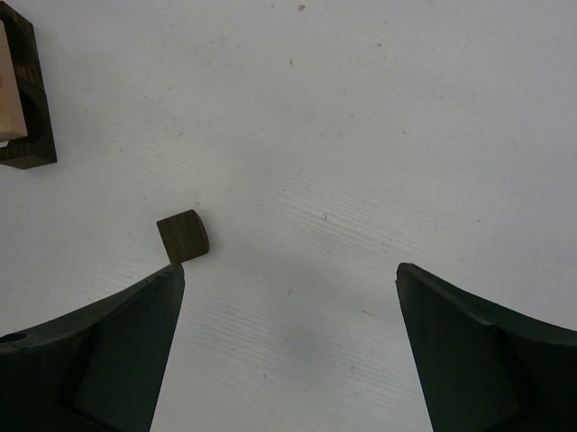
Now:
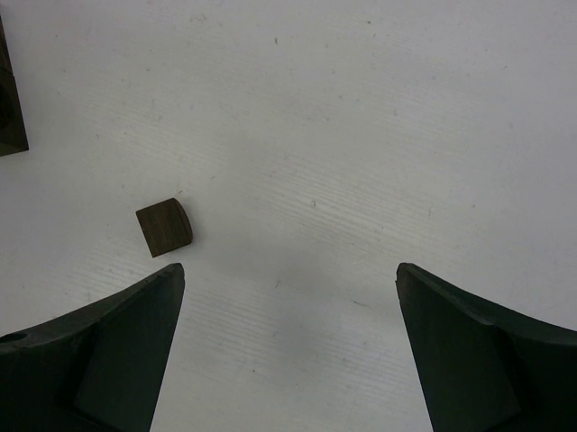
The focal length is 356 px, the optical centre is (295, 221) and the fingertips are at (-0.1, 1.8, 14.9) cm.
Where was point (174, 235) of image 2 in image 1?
[192, 244]
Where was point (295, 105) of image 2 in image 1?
[308, 123]
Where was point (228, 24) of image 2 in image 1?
[246, 46]
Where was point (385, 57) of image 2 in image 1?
[394, 78]
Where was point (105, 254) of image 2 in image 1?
[126, 261]
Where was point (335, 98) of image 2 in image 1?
[347, 116]
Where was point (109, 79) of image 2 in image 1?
[133, 96]
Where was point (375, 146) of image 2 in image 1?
[384, 162]
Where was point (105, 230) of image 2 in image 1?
[126, 239]
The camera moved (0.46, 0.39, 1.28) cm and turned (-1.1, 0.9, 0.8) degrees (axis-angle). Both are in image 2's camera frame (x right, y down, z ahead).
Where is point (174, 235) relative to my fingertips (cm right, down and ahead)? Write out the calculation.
In image 1: (192, 244)
Lens distortion: small
Corrected for the turn = (192, 244) rotated by (1.1, -0.9, -0.8) degrees = (186, 239)
Shift in x = 186 − 174 = 12 px
Pixels from centre = 186 − 295 = -109 px
Depth = (focal length × move right − pixels from centre × move ahead) / shift = (356 × 0.46 − (-109) × 1.28) / 12 = (163.76 − (-139.52)) / 12 = 303.28 / 12 = 25.3 cm
Right of the camera = (x − centre x) × depth / focal length = (174 − 295) × 25.3 / 356 = -8.6 cm
Down from the camera = (y − centre y) × depth / focal length = (235 − 221) × 25.3 / 356 = 1.0 cm
Offset = (right, down, depth) − fingertips = (-8.6, 1.0, 25.3) − (-0.1, 1.8, 14.9) = (-8.5, -0.8, 10.4) cm
Would the fingertips close on that exact spot? no
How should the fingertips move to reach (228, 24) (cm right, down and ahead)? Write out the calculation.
In image 1: (246, 46)
Lens distortion: small
Corrected for the turn = (246, 46) rotated by (1.1, -0.9, -0.8) degrees = (237, 38)
Shift in y = 38 − 24 = 14 px
Pixels from centre = 38 − 221 = -183 px
Depth = (focal length × move down − pixels from centre × move ahead) / shift = (356 × 0.39 − (-183) × 1.28) / 14 = (138.84 − (-234.24)) / 14 = 373.08 / 14 = 26.6 cm
Right of the camera ≈ -5.1 cm
Down from the camera ≈ -14.9 cm
Offset = (right, down, depth) − fingertips = (-5.1, -14.9, 26.6) − (-0.1, 1.8, 14.9) = (-5.0, -16.7, 11.7) cm
Would the fingertips close on that exact spot? no
